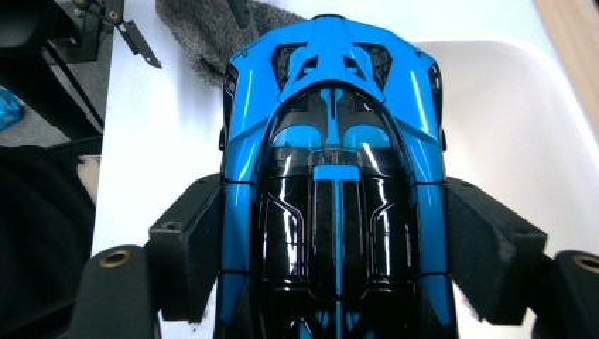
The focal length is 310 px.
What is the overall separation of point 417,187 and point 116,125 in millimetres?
343

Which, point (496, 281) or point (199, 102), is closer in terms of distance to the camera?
point (496, 281)

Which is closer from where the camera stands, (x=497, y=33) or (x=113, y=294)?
(x=113, y=294)

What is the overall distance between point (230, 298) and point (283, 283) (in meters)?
0.01

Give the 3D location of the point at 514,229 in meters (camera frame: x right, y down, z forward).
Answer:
(0.045, 0.013, 0.064)

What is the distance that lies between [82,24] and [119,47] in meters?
1.12

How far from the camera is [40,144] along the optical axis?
1.07 metres

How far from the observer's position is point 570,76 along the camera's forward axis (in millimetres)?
330

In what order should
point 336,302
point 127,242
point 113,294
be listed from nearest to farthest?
point 113,294, point 336,302, point 127,242

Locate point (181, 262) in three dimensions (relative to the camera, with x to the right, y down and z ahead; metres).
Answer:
(-0.025, 0.019, 0.064)

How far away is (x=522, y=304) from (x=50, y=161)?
1.635ft

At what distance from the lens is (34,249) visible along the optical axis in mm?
341

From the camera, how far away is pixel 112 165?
1.039 feet

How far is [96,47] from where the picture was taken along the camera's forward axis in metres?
1.16

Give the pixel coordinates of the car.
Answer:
(332, 141)

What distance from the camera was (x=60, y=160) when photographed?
1.371ft

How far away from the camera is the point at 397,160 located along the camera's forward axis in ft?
0.27

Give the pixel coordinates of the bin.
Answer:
(522,127)

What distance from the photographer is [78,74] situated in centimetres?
114.2
